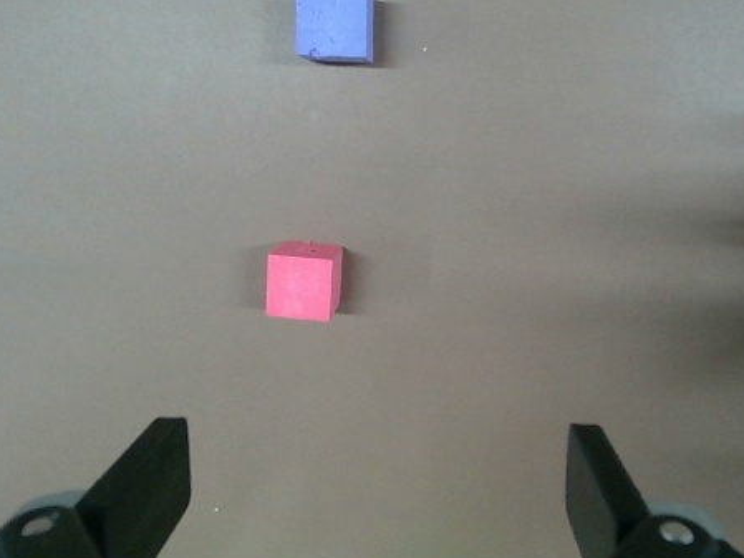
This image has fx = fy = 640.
1. Robot, how far are your fingertips from the pinkish-red cube @ (302, 267)? Answer in a sentence.
The fingertips are 0.428 meters from the pinkish-red cube @ (302, 267).
